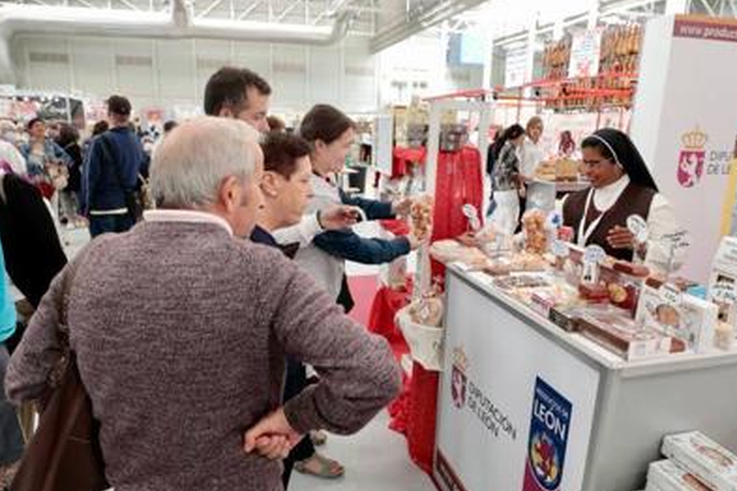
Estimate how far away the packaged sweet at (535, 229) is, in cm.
252.0
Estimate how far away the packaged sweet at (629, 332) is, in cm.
155.6
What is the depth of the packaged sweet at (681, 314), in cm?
156.0
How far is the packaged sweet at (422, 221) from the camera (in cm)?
259.4
